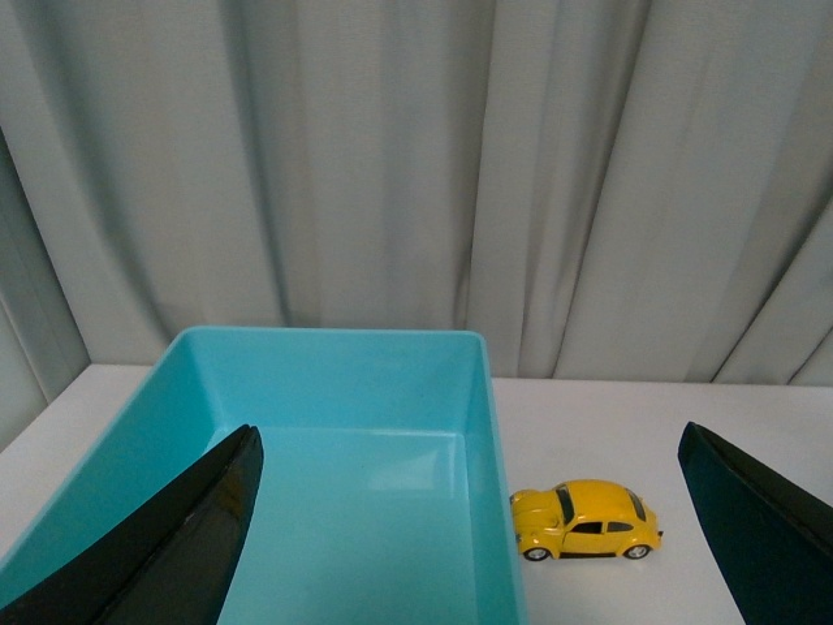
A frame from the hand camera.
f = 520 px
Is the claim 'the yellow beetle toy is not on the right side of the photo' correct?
no
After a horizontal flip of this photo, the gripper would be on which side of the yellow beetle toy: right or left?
right
